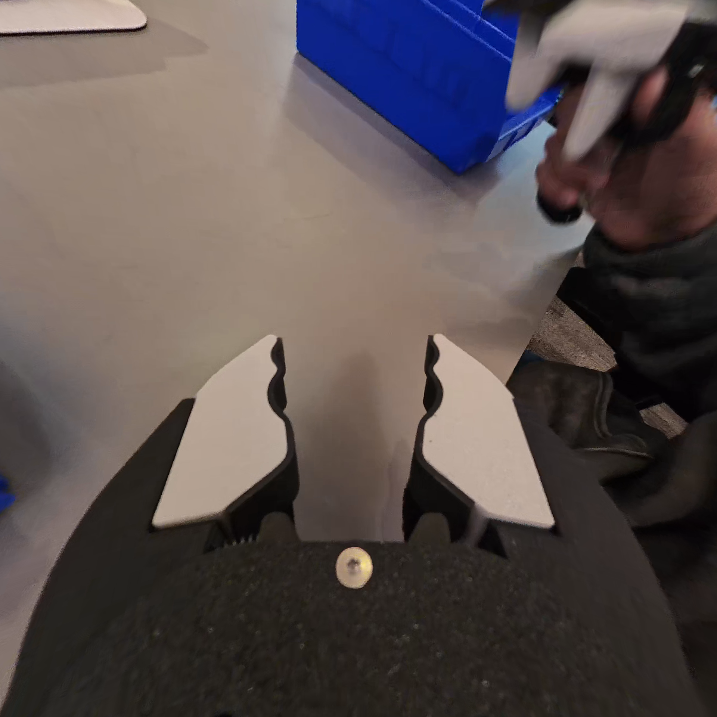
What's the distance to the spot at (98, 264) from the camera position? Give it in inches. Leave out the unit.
7.1

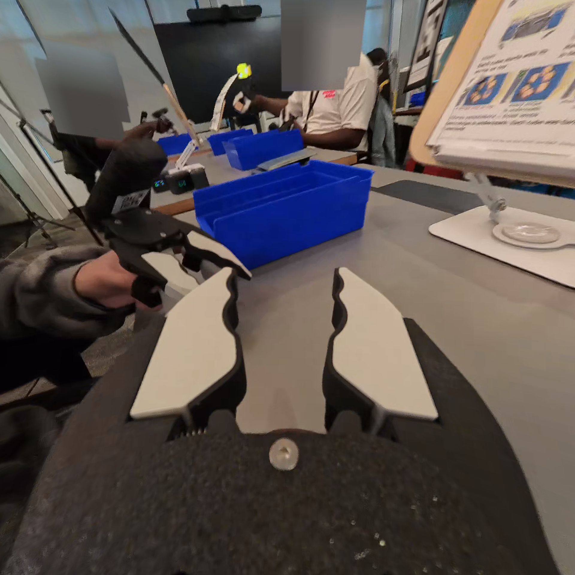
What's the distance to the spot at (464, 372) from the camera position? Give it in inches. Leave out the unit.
8.5

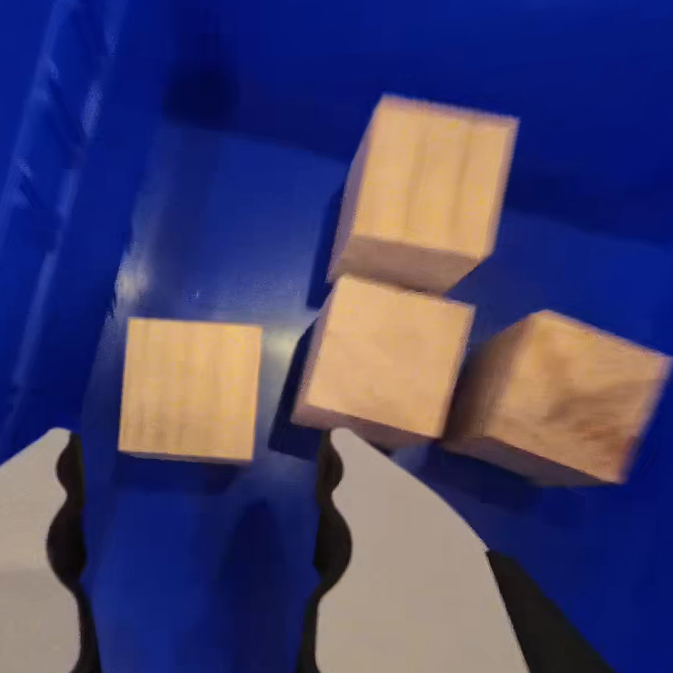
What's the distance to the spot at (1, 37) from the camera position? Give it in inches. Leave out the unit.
4.7

